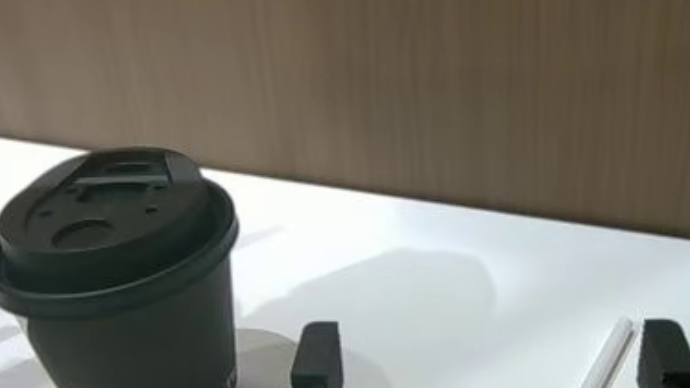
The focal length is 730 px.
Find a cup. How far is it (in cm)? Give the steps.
Location: (106, 254)
Endpoints: (14, 315), (230, 317)
Span in pixels = √((230 - 14)² + (317 - 315)²) = 216 px
Actual span ≈ 7.4 cm
Depth = focal length · actual span / span in pixels = 730 · 7.4 / 216 = 25.0 cm
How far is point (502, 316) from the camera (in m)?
0.369
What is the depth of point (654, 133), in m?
0.402
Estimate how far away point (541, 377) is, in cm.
33.1
